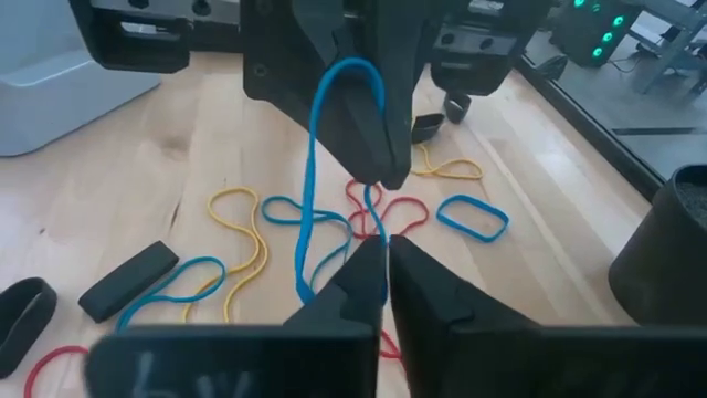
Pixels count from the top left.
nearest pick (the spot at pixel (128,80), the spot at pixel (651,255)) = spot at pixel (651,255)
depth of the spot at pixel (687,24) (inches) = 101.3
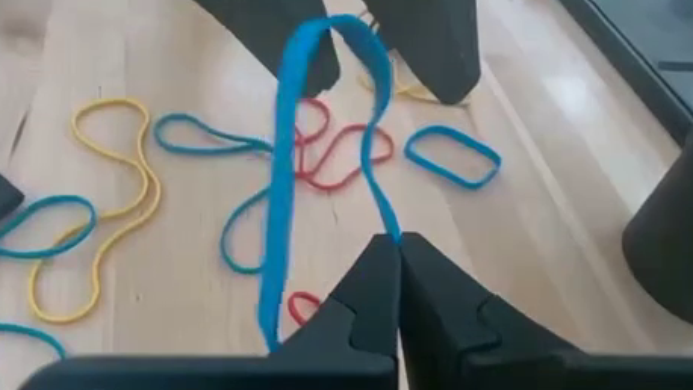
nearest pick (the spot at pixel (142,195), the spot at pixel (264,20)) = spot at pixel (264,20)
depth of the spot at pixel (173,229) (inches) = 9.7
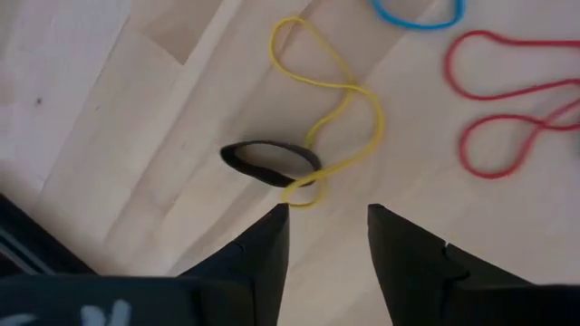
depth of the spot at pixel (138,47) (inches) = 7.2
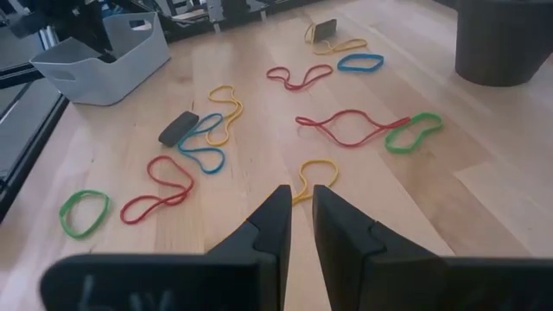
depth of the spot at pixel (228,110) (inches) = 15.4
